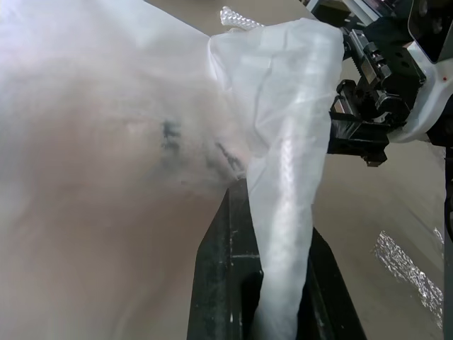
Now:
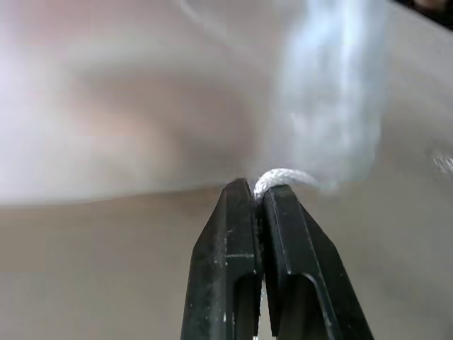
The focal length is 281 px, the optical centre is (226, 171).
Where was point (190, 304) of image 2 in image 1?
on the gripper
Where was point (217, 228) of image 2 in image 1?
on the gripper
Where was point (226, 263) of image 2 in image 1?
on the gripper
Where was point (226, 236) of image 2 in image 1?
on the gripper
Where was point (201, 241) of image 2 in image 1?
on the gripper
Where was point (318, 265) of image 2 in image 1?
on the gripper
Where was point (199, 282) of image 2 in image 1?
on the gripper
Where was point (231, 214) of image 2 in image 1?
on the gripper
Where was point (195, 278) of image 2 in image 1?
on the gripper
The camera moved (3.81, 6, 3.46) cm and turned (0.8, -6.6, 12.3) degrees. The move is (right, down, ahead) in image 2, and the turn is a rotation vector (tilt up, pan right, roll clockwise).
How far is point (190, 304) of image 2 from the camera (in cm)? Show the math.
Match in image 1: it moves with the camera, so can't triangulate
Depth by eye: about 5.6 cm
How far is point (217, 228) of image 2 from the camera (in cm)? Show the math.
Match in image 1: it moves with the camera, so can't triangulate
Depth by eye: about 6.8 cm
